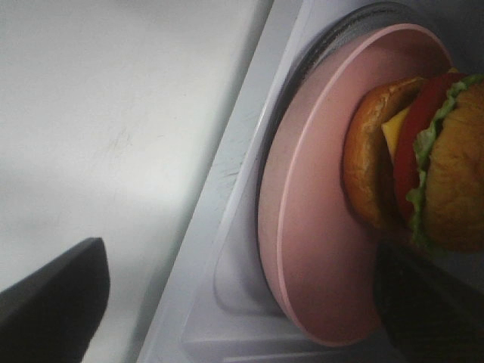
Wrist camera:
- Determine the displacement, expressed in the gripper frame, that brings the fingertips to the burger located at <414, 150>. Measure in inches. Round it.
- right 4 in / up 0 in / forward 4 in
